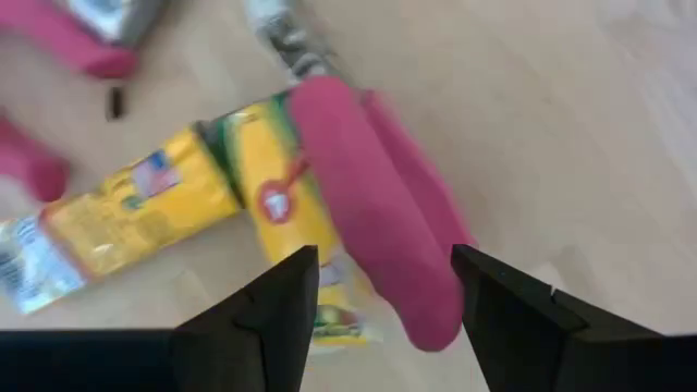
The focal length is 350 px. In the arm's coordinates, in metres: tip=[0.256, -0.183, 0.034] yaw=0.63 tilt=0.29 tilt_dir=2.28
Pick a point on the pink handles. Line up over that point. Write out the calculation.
Pink handles: at (419, 305)
Going straight down, the gripper lands at: (384, 256)
Offset right in the image ≈ 0.009 m
Offset up in the image ≈ -0.009 m
Image right, in the arm's axes = (cos(yaw), sin(yaw)) = (cos(0.63), sin(0.63)) = (0.808, 0.589)
Image up, in the arm's axes = (-sin(yaw), cos(yaw)) = (-0.589, 0.808)
Move = offset right · image right + offset up · image up = 0.009 · (0.808, 0.589) + (-0.009) · (-0.589, 0.808) = (0.013, -0.002) m
Goal = tip + move = (0.256, -0.183) + (0.013, -0.002) = (0.269, -0.185) m
Length of the move = √(0.013² + (-0.002)²) = 0.013 m
Lined up to begin with (within 0.02 m)? 0.013 < 0.02, so yes
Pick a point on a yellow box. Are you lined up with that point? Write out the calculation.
Yellow box: at (142, 207)
Going straight down, the gripper lands at: (384, 256)
Offset right in the image ≈ -0.086 m
Offset up in the image ≈ 0.013 m
Image right, in the arm's axes = (cos(yaw), sin(yaw)) = (cos(0.63), sin(0.63)) = (0.808, 0.589)
Image up, in the arm's axes = (-sin(yaw), cos(yaw)) = (-0.589, 0.808)
Move = offset right · image right + offset up · image up = -0.086 · (0.808, 0.589) + 0.013 · (-0.589, 0.808) = (-0.077, -0.040) m
Goal = tip + move = (0.256, -0.183) + (-0.077, -0.040) = (0.179, -0.223) m
Length of the move = √((-0.077)² + (-0.040)²) = 0.087 m
Lined up (within 0.02 m)? 0.087 ≥ 0.02, so no
